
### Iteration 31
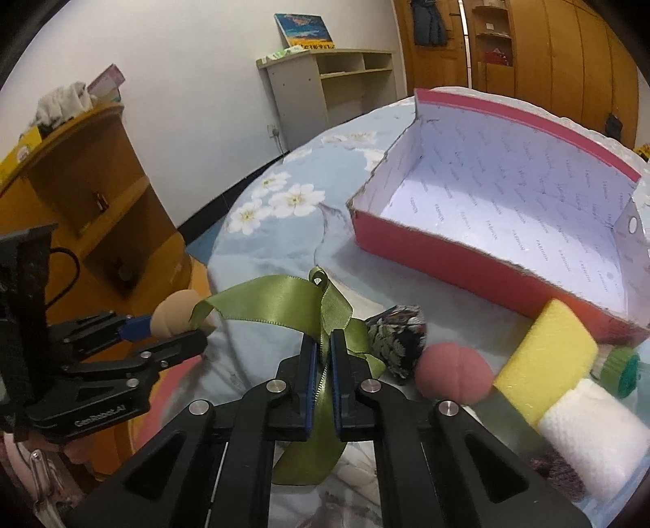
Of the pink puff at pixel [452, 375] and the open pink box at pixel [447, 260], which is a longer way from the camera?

the open pink box

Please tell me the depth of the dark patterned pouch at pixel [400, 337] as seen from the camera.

approximately 13.3 cm

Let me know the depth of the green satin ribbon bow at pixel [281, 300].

approximately 11.6 cm


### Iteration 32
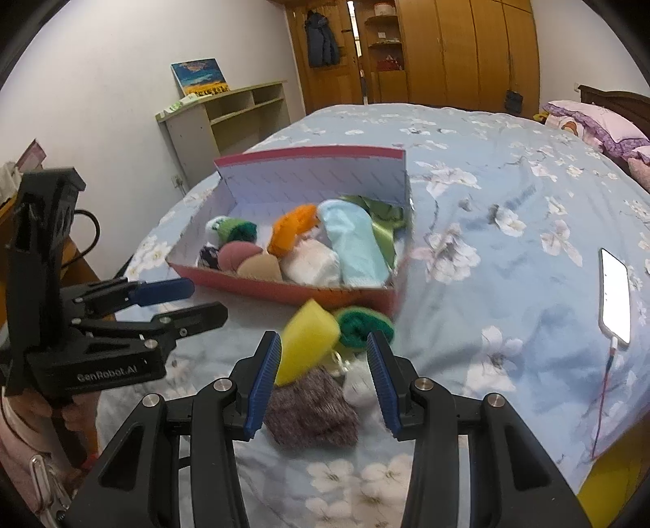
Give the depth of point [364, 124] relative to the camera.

approximately 72.3 cm

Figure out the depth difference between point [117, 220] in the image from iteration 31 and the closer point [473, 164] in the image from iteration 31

approximately 33.3 cm

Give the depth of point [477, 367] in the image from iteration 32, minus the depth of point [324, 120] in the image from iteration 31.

-103.4 cm

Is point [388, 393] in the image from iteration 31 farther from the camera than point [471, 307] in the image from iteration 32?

no

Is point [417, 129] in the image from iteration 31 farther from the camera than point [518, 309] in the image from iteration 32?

yes

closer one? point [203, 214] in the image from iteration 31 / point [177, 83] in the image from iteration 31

point [177, 83] in the image from iteration 31

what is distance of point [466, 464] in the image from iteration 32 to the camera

approximately 12.3 cm

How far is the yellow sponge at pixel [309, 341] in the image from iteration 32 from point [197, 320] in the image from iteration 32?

approximately 7.3 cm

